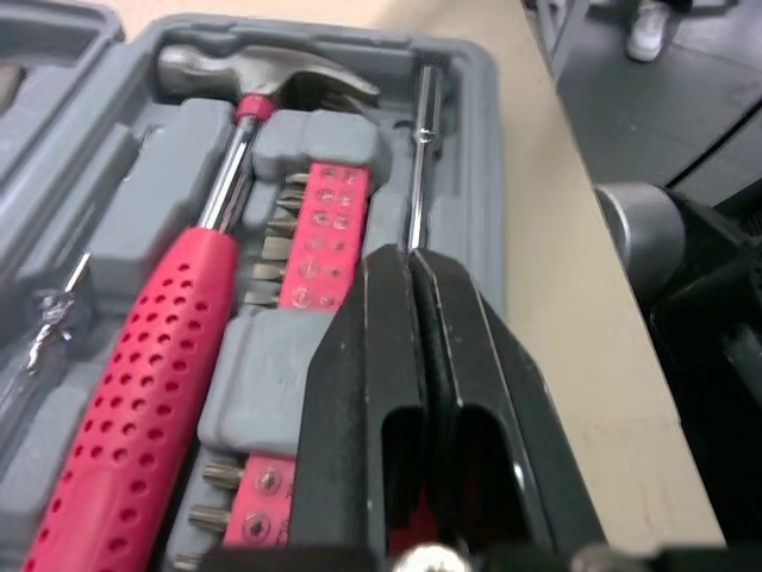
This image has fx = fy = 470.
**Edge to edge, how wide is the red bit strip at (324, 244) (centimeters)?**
about 1.8 cm

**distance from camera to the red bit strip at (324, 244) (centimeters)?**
about 11.8 cm

